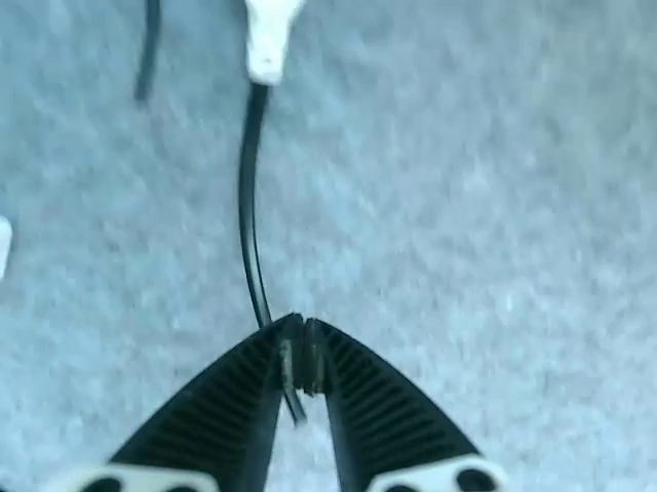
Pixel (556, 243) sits 161 millimetres from the camera.
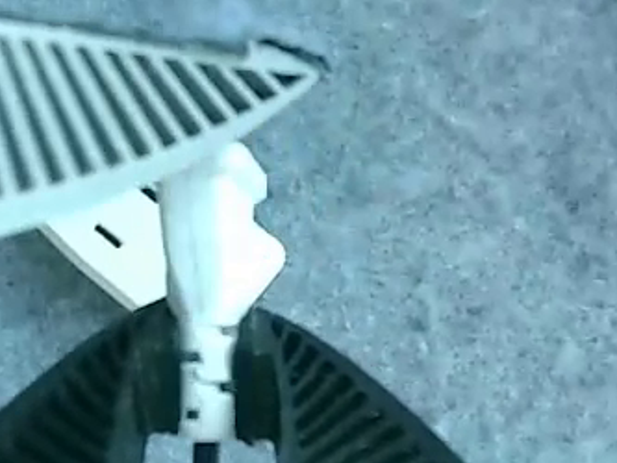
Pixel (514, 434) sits 193 millimetres from the camera.
